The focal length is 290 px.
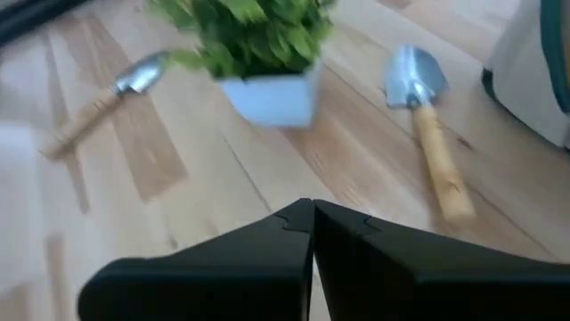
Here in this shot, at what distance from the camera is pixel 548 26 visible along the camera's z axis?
0.464 ft

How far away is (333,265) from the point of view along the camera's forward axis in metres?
0.08

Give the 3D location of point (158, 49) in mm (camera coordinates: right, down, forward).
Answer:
(-156, -138, 354)

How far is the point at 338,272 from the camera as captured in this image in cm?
7.5

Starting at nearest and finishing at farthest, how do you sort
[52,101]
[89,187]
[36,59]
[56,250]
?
1. [56,250]
2. [89,187]
3. [52,101]
4. [36,59]

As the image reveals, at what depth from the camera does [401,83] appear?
9.77 inches

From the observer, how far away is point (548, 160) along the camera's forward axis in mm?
198

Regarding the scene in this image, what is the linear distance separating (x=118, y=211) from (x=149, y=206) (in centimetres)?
3.0

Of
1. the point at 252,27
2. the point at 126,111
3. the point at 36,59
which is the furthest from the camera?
the point at 36,59

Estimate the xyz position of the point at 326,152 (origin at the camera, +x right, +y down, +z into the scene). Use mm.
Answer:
(33, -8, 236)

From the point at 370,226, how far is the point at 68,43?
505 mm

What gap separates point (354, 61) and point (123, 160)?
0.24 meters

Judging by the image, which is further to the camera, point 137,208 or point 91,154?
point 91,154

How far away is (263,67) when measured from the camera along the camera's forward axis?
0.593ft

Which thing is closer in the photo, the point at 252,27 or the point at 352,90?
the point at 252,27

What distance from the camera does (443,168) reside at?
186 millimetres

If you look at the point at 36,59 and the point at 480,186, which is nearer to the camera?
the point at 480,186

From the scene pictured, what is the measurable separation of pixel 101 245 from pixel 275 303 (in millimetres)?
255

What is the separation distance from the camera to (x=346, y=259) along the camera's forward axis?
70mm

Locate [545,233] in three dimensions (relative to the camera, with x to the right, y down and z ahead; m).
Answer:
(0.160, 0.044, 0.177)

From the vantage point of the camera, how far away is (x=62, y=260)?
0.24 metres

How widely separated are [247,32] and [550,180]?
21.6 centimetres

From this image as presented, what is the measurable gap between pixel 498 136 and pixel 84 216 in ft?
1.13
